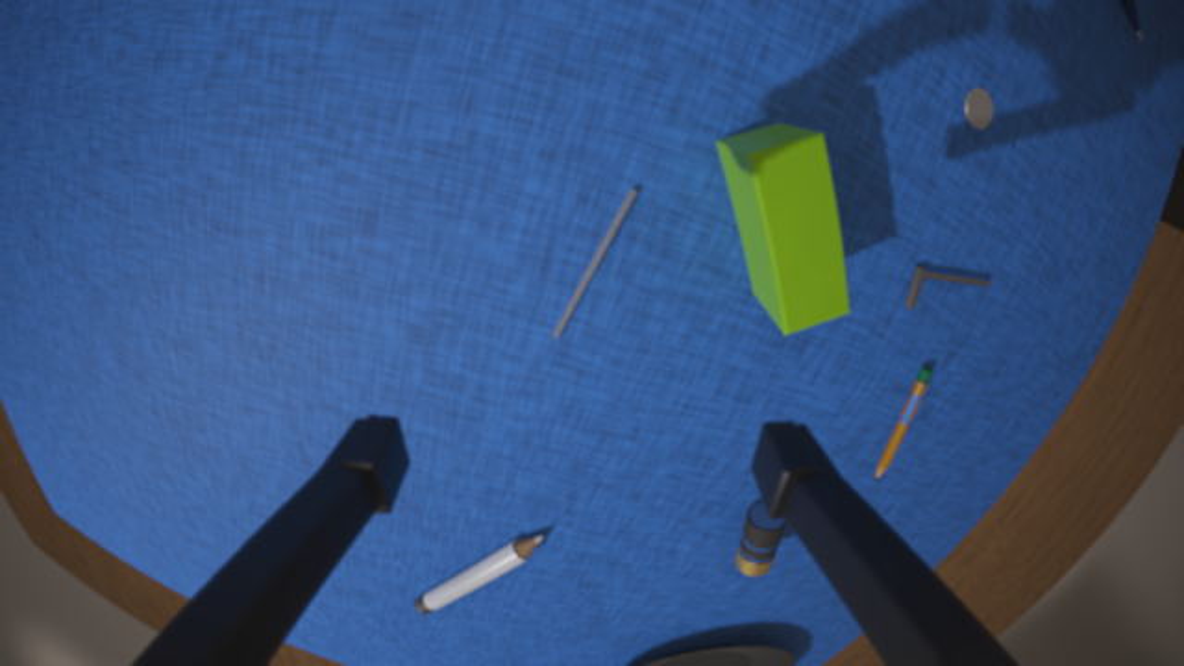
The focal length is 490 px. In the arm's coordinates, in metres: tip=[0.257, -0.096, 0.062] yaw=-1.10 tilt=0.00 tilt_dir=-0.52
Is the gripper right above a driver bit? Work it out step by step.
Driver bit: pixel (594, 261)
Going straight down, the gripper lands at: (582, 257)
Offset right in the picture: about 0.005 m
Offset up in the picture: about -0.001 m
Picture right, in the arm's axes = (cos(yaw), sin(yaw)) = (cos(-1.10), sin(-1.10)) = (0.454, -0.891)
Picture up, in the arm's axes = (-sin(yaw), cos(yaw)) = (0.891, 0.454)
Move = offset right * picture right + offset up * picture up = 0.005 * (0.454, -0.891) + (-0.001) * (0.891, 0.454) = (0.001, -0.005) m
Target = tip + move = (0.257, -0.096) + (0.001, -0.005) = (0.258, -0.101) m
Distance to move = sqrt(0.001^2 + (-0.005)^2) = 0.005 m
Lined up (within 0.02 m)? 0.005 < 0.02, so yes
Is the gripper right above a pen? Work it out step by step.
Pen: pixel (905, 419)
Going straight down, the gripper lands at: (582, 257)
Offset right in the picture: about 0.195 m
Offset up in the picture: about -0.089 m
Picture right, in the arm's axes = (cos(yaw), sin(yaw)) = (cos(-1.10), sin(-1.10)) = (0.454, -0.891)
Picture up, in the arm's axes = (-sin(yaw), cos(yaw)) = (0.891, 0.454)
Move = offset right * picture right + offset up * picture up = 0.195 * (0.454, -0.891) + (-0.089) * (0.891, 0.454) = (0.009, -0.214) m
Target = tip + move = (0.257, -0.096) + (0.009, -0.214) = (0.266, -0.310) m
Distance to move = sqrt(0.009^2 + (-0.214)^2) = 0.214 m
Lined up (within 0.02 m)? 0.214 >= 0.02, so no
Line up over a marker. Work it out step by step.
Marker: pixel (478, 574)
Going straight down, the gripper lands at: (582, 257)
Offset right in the picture: about -0.067 m
Offset up in the picture: about -0.216 m
Picture right, in the arm's axes = (cos(yaw), sin(yaw)) = (cos(-1.10), sin(-1.10)) = (0.454, -0.891)
Picture up, in the arm's axes = (-sin(yaw), cos(yaw)) = (0.891, 0.454)
Move = offset right * picture right + offset up * picture up = -0.067 * (0.454, -0.891) + (-0.216) * (0.891, 0.454) = (-0.223, -0.038) m
Target = tip + move = (0.257, -0.096) + (-0.223, -0.038) = (0.034, -0.134) m
Distance to move = sqrt((-0.223)^2 + (-0.038)^2) = 0.226 m
Already lined up (within 0.02 m)? 0.226 >= 0.02, so no
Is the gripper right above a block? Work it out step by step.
Block: pixel (789, 222)
Going straight down, the gripper lands at: (582, 257)
Offset right in the picture: about 0.072 m
Offset up in the picture: about 0.031 m
Picture right, in the arm's axes = (cos(yaw), sin(yaw)) = (cos(-1.10), sin(-1.10)) = (0.454, -0.891)
Picture up, in the arm's axes = (-sin(yaw), cos(yaw)) = (0.891, 0.454)
Move = offset right * picture right + offset up * picture up = 0.072 * (0.454, -0.891) + 0.031 * (0.891, 0.454) = (0.060, -0.050) m
Target = tip + move = (0.257, -0.096) + (0.060, -0.050) = (0.317, -0.146) m
Distance to move = sqrt(0.060^2 + (-0.050)^2) = 0.078 m
Lined up (within 0.02 m)? 0.078 >= 0.02, so no
